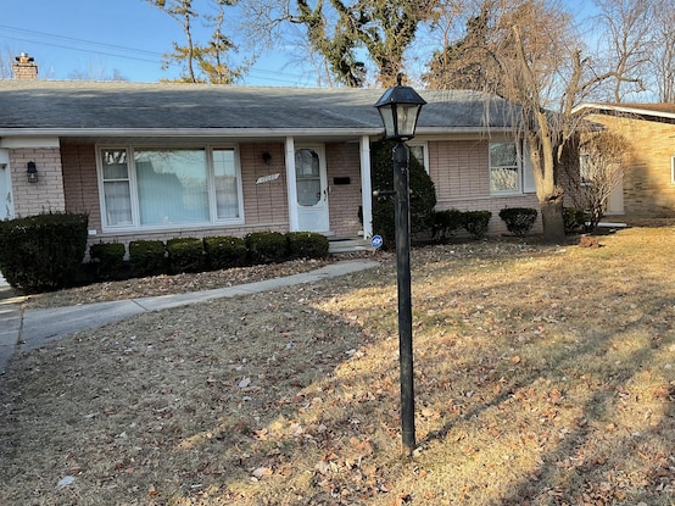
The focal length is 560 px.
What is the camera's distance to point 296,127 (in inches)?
444

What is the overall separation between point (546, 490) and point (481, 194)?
11.9 metres

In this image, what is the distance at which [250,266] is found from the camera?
10.9 metres

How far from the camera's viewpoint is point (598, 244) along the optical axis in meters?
11.4

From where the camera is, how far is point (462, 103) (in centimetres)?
1519

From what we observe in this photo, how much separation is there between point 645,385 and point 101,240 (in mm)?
9787

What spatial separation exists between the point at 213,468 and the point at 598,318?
13.9 ft

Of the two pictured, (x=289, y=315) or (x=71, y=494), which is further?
(x=289, y=315)

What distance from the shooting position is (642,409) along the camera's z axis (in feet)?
12.0

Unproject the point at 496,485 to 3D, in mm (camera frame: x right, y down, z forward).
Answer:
(821, 1200, 2886)

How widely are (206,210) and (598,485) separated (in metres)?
10.2

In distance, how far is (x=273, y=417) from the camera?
153 inches

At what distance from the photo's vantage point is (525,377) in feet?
14.2

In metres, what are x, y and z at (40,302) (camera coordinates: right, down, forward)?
(-4.38, 0.74, 8.42)

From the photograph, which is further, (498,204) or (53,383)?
(498,204)

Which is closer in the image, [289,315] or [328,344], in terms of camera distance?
[328,344]

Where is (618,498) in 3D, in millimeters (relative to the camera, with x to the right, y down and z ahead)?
(1372, 1196, 2719)

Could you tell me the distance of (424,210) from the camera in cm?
1213

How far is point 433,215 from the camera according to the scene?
1271 cm

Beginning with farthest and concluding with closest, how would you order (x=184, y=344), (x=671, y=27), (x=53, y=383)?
(x=671, y=27)
(x=184, y=344)
(x=53, y=383)

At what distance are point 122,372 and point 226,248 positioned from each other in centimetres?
575

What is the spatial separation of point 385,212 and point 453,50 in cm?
482

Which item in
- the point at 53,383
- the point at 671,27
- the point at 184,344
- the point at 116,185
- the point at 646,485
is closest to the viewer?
the point at 646,485
